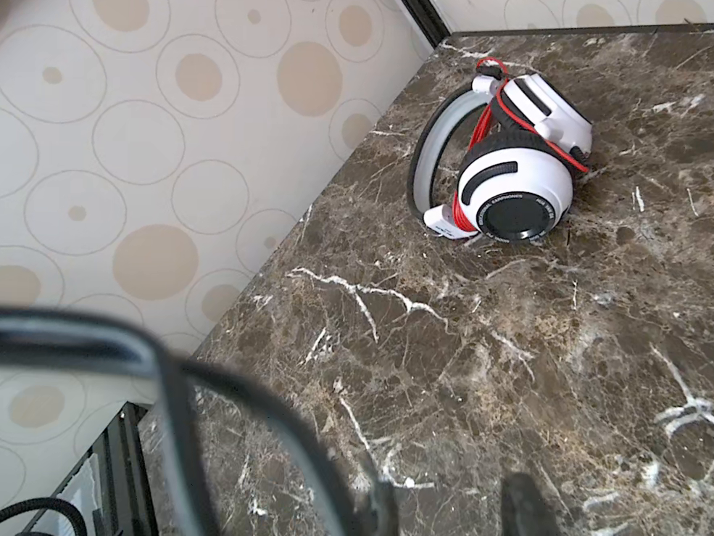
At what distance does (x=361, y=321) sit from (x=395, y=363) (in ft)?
0.264

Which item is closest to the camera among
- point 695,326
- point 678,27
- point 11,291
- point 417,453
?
point 695,326

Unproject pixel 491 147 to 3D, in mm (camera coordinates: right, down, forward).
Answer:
(109, -91, 373)

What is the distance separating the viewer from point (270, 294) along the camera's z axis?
2.291 feet

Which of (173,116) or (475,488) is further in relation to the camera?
(173,116)

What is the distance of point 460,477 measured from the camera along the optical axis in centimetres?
36.6

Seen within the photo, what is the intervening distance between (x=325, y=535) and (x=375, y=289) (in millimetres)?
221

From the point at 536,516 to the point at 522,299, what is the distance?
0.344m

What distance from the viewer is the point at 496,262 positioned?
1.458ft

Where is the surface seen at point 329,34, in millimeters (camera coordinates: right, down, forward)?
(-39, -343, 759)

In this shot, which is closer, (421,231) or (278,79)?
(421,231)

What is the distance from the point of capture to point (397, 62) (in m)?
0.821

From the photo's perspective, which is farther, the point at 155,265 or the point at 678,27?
the point at 155,265

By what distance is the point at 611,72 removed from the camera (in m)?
0.462

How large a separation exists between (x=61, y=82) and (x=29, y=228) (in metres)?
0.172

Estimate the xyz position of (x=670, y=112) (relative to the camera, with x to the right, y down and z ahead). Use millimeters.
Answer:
(283, -131, 387)

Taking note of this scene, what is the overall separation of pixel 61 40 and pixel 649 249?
2.229 feet

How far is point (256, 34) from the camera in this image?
715 millimetres

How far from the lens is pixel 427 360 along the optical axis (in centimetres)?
44.5

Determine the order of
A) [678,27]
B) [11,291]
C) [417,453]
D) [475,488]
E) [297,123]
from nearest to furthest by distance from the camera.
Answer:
[475,488]
[417,453]
[678,27]
[11,291]
[297,123]

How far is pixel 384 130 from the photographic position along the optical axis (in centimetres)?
73.3

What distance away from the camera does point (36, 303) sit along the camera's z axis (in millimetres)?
716

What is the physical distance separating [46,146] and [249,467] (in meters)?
0.438
